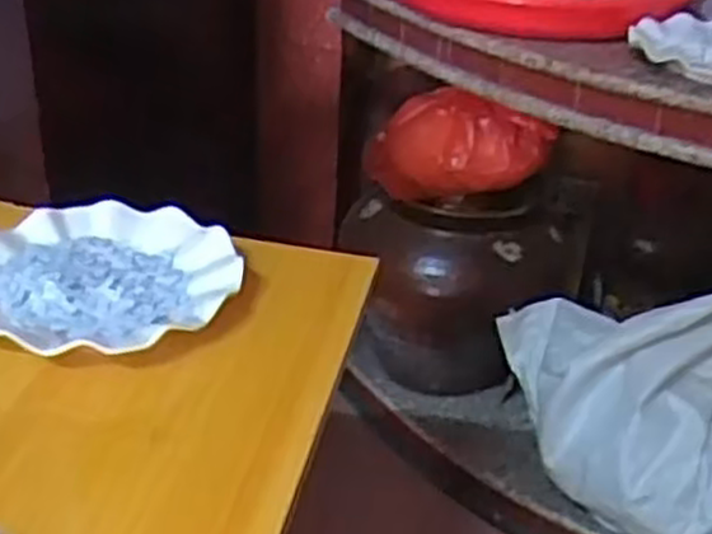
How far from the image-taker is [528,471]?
1.182m

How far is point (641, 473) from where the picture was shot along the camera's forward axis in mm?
999

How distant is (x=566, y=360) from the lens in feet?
3.536

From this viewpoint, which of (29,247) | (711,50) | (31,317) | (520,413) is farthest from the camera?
(520,413)

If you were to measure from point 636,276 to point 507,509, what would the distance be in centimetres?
39.8

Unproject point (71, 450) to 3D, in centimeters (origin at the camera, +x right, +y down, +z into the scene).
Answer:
(-16.5, 10.6, 56.0)

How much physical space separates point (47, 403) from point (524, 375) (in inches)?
29.40

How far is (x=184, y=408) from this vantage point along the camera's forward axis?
558 mm

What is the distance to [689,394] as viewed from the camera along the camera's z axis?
3.496 feet

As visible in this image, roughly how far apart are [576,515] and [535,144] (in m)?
0.439

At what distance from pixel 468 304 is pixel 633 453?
0.284 meters

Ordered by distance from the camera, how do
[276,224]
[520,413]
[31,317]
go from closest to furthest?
[31,317] → [520,413] → [276,224]

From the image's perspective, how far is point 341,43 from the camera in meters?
1.248

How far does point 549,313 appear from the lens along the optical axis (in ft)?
3.853

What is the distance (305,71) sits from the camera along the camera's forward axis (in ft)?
4.111

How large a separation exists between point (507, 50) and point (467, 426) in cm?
53.4

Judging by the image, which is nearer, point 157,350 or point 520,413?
point 157,350

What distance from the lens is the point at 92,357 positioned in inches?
22.93

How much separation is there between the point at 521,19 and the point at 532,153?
0.250m

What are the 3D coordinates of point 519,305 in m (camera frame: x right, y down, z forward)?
(0.200, 0.047, 1.169)

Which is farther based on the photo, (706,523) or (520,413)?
(520,413)

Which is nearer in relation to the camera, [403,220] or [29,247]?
[29,247]

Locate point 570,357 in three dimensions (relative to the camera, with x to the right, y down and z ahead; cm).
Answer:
(24.2, 10.3, 107.7)
